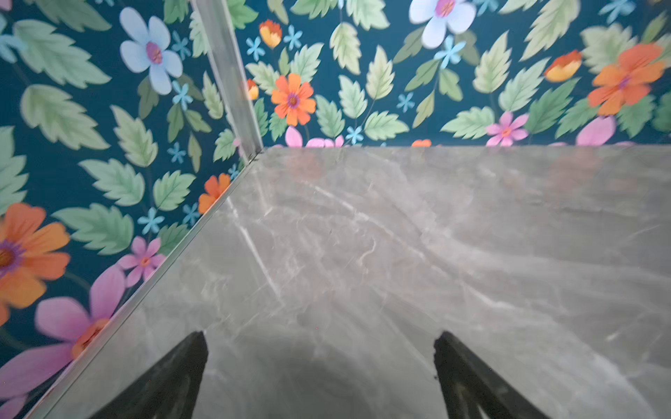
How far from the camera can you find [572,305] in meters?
0.19

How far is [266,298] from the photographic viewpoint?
0.22 m

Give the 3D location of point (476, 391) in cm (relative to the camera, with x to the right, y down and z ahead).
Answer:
(4.6, 5.0, 6.9)

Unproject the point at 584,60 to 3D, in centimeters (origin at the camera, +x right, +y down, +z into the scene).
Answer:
(36.3, -19.6, 32.4)

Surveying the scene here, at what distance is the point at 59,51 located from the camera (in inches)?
8.79

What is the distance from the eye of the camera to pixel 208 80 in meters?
0.41

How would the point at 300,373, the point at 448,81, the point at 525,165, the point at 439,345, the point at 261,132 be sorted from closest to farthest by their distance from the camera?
the point at 439,345, the point at 300,373, the point at 525,165, the point at 448,81, the point at 261,132

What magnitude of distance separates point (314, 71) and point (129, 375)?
44.2 cm

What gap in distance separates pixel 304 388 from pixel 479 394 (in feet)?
0.43

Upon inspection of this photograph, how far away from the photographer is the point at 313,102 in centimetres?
44.2

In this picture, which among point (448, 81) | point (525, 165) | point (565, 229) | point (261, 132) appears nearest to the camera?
point (565, 229)

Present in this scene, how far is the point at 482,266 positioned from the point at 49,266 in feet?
1.36

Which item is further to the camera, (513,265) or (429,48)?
(429,48)

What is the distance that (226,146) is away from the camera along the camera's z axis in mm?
459

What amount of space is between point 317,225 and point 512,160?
1.028 feet

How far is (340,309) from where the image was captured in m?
0.21

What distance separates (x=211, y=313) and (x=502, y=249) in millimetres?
288

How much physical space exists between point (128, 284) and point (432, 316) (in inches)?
13.82

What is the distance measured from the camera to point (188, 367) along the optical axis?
8.1 centimetres

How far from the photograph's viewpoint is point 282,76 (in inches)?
16.89

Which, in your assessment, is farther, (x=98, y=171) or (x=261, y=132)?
(x=261, y=132)

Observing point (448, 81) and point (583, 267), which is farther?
point (448, 81)

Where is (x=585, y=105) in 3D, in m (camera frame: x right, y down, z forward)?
(0.393, -0.149, 0.349)
